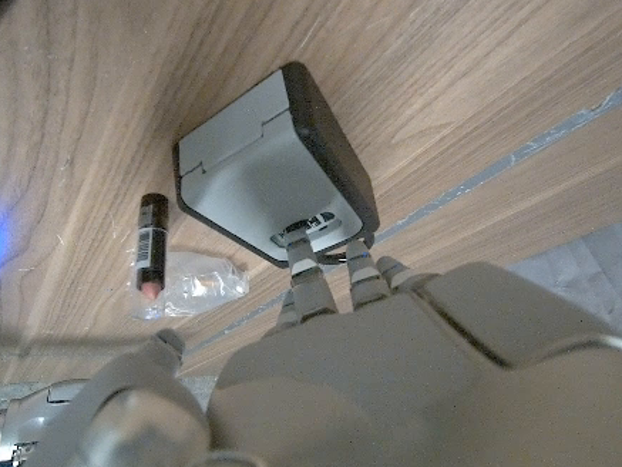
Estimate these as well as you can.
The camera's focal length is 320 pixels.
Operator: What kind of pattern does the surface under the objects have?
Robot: Wood grain
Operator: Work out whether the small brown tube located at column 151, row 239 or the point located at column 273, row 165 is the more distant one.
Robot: the small brown tube
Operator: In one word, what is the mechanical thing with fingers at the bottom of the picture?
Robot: Hand
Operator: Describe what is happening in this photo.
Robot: A grey robotic hand is reaching its fingers toward a boxy grey and black device on a wooden surface. A small dark tube with a pinkish tip lies to the left, next to a piece of clear plastic. A strip of shiny tape runs across the wood.
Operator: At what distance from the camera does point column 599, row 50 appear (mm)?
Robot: ~194 millimetres
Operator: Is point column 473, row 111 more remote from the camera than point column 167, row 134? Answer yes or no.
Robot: yes
